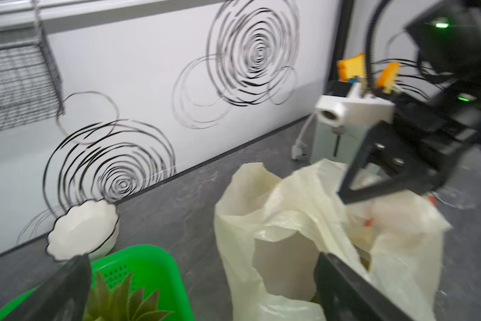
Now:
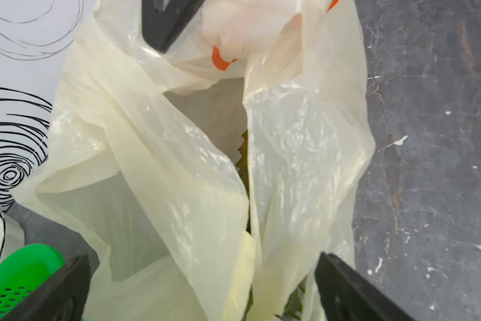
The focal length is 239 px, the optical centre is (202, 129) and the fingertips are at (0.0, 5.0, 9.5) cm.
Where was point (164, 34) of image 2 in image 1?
[351, 201]
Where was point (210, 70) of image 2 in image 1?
[358, 223]
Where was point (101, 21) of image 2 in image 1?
[318, 173]
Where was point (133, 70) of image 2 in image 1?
[325, 204]
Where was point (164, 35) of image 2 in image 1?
[351, 201]
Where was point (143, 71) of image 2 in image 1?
[332, 207]
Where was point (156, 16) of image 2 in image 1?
[348, 189]
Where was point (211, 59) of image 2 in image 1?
[366, 220]
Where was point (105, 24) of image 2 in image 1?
[319, 176]
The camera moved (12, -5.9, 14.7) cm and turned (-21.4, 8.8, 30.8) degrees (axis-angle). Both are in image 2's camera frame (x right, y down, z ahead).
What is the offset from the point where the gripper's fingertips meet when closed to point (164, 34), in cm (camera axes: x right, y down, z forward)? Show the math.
Match in image 1: (351, 201)
Lens distortion: small
Corrected for the turn = (351, 201) rotated by (21.4, -8.8, -30.8) degrees = (299, 40)
Disparity in x = 299 - 164 = 135 px
Pixels from centre = 299 - 202 = 97 px
Depth = (focal length * move right - pixels from centre * move ahead) / disparity = (239 * 12 - 97 * 14.7) / 135 = (2868 - 1425.9) / 135 = 1442.1 / 135 = 10.7 cm
Right of the camera ≈ -1.7 cm
Down from the camera ≈ -4.0 cm
From the fingertips = (right, down, depth) - fingertips = (-1.7, -4.0, 10.7) - (0.0, 5.0, 9.5) = (-1.7, -9.0, 1.2) cm
Would the fingertips close on that exact spot? no
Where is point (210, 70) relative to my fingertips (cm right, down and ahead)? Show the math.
Match in image 1: (358, 223)
Lens distortion: small
Corrected for the turn = (358, 223) rotated by (21.4, -8.8, -30.8) degrees = (310, 56)
Disparity in x = 310 - 210 = 100 px
Pixels from centre = 310 - 202 = 108 px
Depth = (focal length * move right - pixels from centre * move ahead) / disparity = (239 * 12 - 108 * 14.7) / 100 = (2868 - 1587.6) / 100 = 1280.4 / 100 = 12.8 cm
Right of the camera ≈ 0.4 cm
Down from the camera ≈ -2.9 cm
From the fingertips = (right, down, depth) - fingertips = (0.4, -2.9, 12.8) - (0.0, 5.0, 9.5) = (0.4, -7.9, 3.3) cm
Would the fingertips close on that exact spot? no
